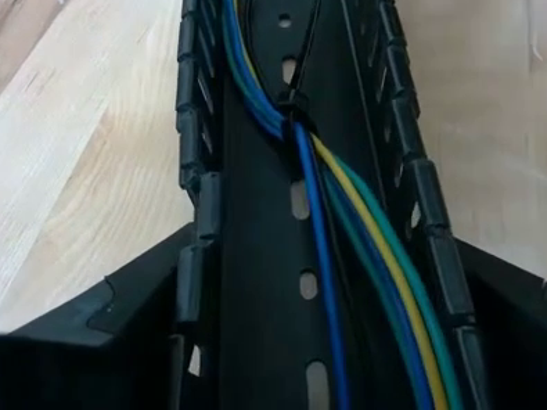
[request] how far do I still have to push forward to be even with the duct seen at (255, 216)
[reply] 0.5 inches forward.
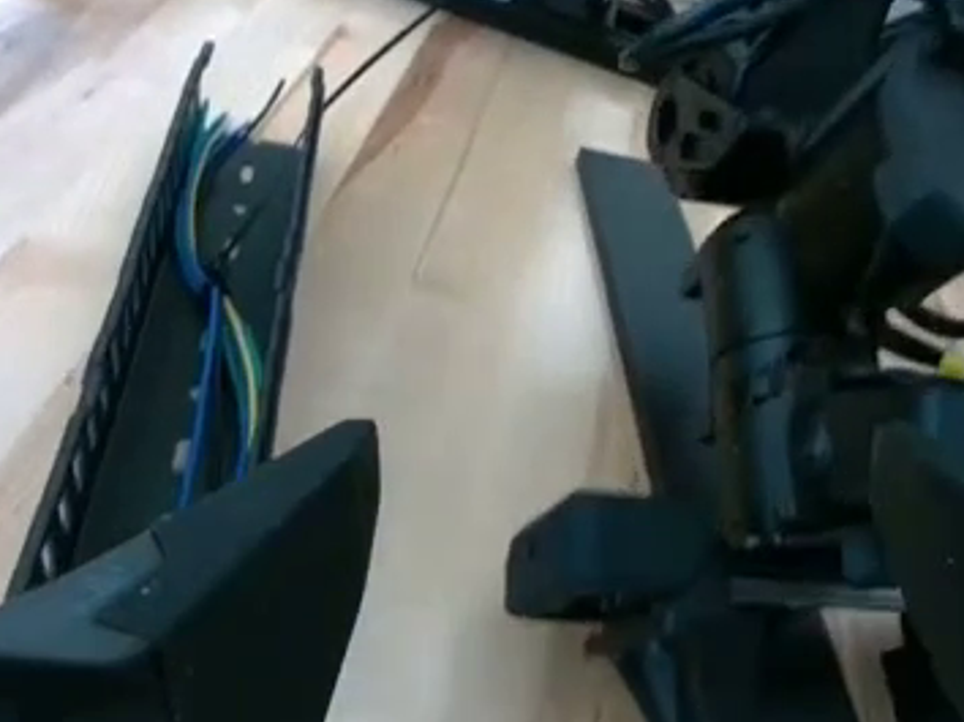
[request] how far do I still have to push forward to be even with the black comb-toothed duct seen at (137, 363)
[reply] 6.9 inches forward.
